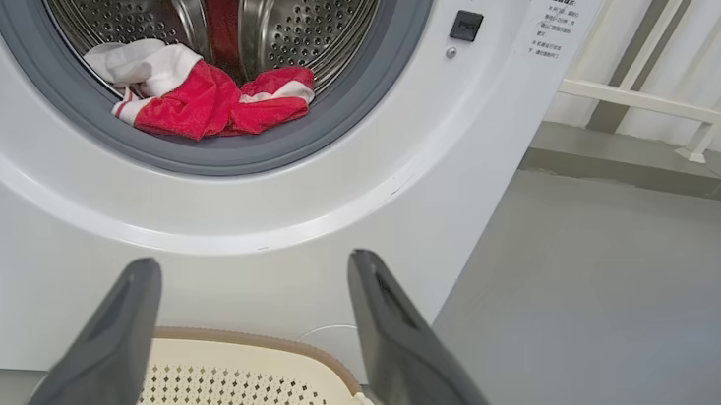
<question>Range to point [172, 61]?
1) 0.42 metres 2) 0.23 metres 3) 0.07 metres 4) 0.13 metres</question>
<answer>1)</answer>
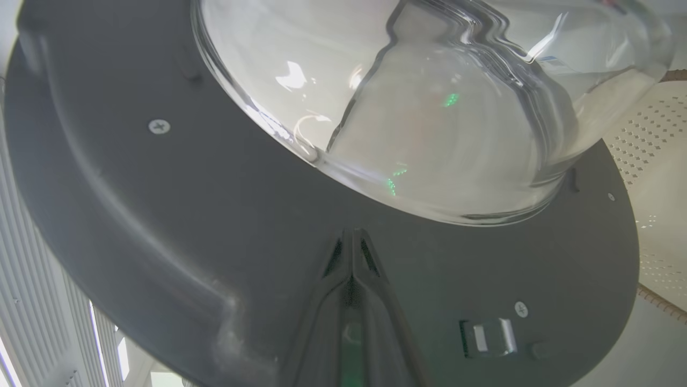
<question>Range to point [633, 121]?
1) 0.35 metres 2) 0.23 metres</question>
<answer>1)</answer>
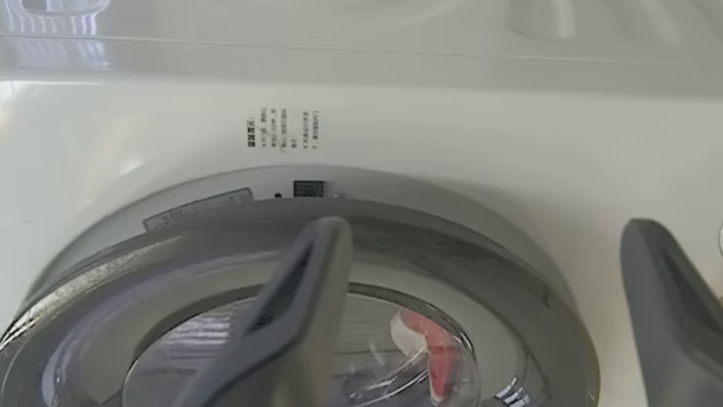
<question>Range to point [552, 344]?
1) 0.28 metres 2) 1.31 metres 3) 0.47 metres 4) 0.78 metres</question>
<answer>3)</answer>
